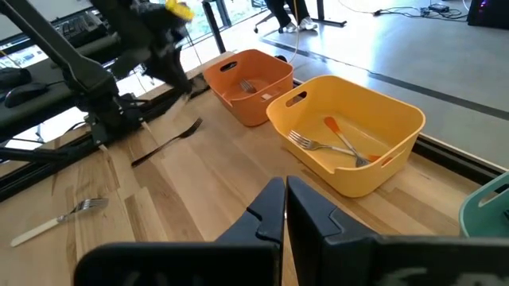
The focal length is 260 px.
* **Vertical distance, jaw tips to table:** 9.0 inches.
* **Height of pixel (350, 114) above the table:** 1.2 inches.
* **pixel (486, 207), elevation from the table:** 2.0 inches.
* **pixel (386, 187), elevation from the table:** 0.0 inches.
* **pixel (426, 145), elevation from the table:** 0.7 inches.
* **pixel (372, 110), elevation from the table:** 2.2 inches.
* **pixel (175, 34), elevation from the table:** 8.1 inches.
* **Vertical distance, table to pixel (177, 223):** 0.0 inches.
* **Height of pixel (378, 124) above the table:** 1.5 inches.
